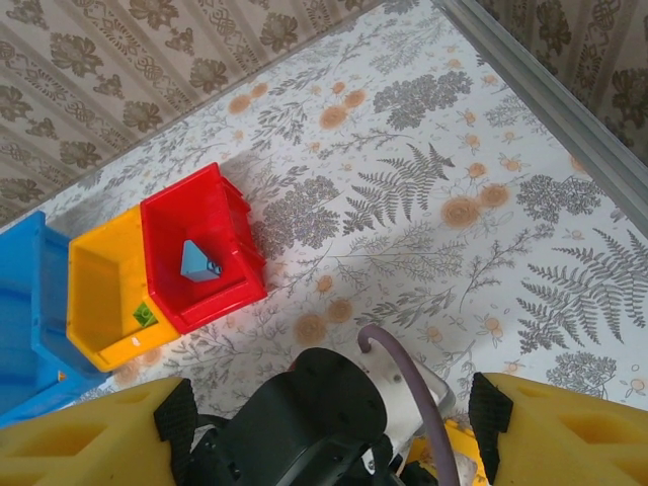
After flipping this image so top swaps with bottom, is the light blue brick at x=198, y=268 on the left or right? Left
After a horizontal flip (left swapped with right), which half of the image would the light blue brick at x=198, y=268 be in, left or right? Right
